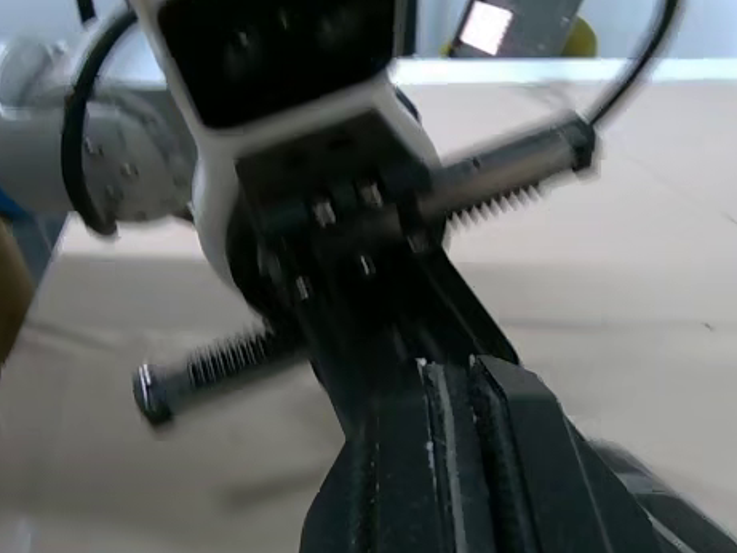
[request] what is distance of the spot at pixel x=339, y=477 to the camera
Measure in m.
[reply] It's about 0.068 m away.
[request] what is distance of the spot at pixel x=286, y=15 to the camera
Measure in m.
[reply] It's about 0.114 m away.
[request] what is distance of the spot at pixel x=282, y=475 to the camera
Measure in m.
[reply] It's about 0.195 m away.
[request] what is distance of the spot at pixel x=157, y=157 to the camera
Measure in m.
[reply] It's about 0.206 m away.
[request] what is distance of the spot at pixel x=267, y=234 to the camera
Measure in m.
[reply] It's about 0.127 m away.
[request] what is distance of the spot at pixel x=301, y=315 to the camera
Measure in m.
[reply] It's about 0.131 m away.
